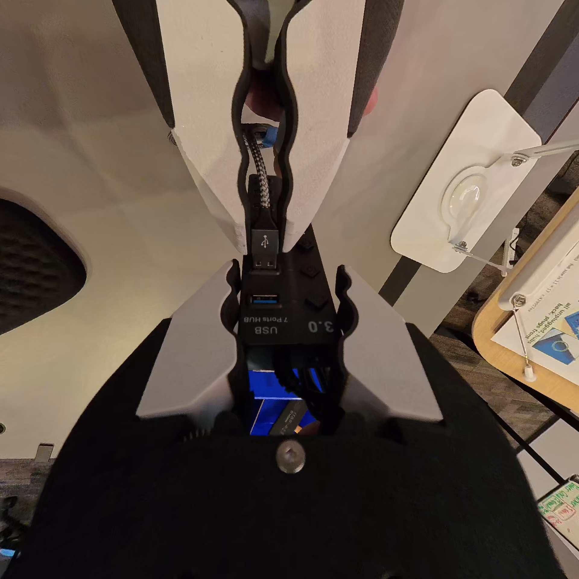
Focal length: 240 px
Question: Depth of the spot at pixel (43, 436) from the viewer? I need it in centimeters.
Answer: about 39.7 centimeters

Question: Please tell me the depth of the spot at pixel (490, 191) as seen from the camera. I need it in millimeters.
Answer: about 375 millimeters

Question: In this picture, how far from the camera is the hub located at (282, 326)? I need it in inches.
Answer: about 4.1 inches

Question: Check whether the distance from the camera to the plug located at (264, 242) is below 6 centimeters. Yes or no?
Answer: no

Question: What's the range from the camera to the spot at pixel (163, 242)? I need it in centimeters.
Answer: about 30.4 centimeters

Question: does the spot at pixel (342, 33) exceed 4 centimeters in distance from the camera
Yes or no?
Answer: yes

